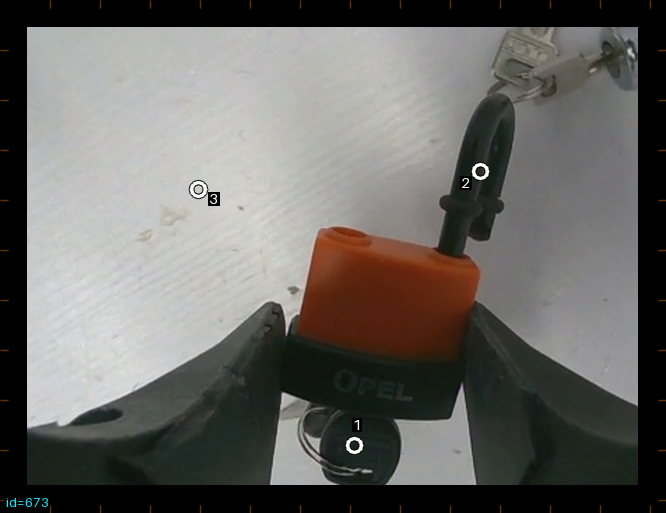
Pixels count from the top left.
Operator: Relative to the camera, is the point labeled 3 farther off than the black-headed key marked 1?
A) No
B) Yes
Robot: B
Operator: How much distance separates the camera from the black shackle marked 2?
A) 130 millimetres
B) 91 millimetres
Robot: A
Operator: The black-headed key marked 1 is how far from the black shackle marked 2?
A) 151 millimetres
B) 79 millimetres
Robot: B
